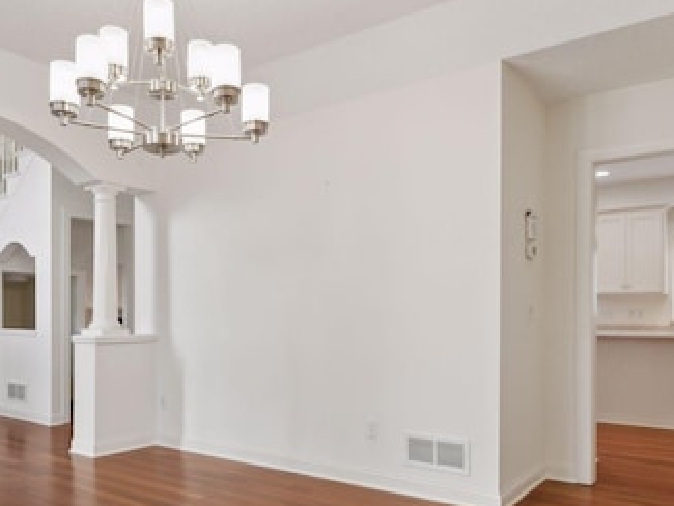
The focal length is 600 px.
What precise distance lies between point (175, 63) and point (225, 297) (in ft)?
5.96

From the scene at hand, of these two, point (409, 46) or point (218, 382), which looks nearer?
point (409, 46)

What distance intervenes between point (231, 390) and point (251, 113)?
106 inches

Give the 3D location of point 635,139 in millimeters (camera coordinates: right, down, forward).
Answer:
(1963, -725, 4422)

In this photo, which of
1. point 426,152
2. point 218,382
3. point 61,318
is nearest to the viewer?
point 426,152

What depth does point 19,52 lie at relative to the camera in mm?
4263

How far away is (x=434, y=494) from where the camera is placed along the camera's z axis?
381 cm

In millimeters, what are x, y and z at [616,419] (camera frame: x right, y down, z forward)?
(2905, 1788, 6562)

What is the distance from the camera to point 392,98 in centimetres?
426

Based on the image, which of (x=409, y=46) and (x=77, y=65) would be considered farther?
(x=409, y=46)

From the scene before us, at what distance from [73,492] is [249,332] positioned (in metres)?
1.77

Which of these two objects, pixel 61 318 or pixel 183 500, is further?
pixel 61 318

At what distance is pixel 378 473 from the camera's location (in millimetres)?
4040

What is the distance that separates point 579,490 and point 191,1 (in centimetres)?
404

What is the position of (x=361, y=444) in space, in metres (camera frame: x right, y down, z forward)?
(0.16, 1.36, 4.14)

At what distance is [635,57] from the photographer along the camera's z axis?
393 cm

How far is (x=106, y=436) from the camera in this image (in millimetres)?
4722

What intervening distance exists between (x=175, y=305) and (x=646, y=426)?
16.1 feet

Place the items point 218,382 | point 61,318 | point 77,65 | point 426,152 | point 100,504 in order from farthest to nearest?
point 61,318
point 218,382
point 426,152
point 100,504
point 77,65

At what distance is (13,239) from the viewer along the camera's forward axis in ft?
22.0

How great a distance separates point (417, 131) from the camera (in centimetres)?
413

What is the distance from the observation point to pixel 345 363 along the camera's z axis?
428cm

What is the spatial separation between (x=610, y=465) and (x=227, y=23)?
432cm
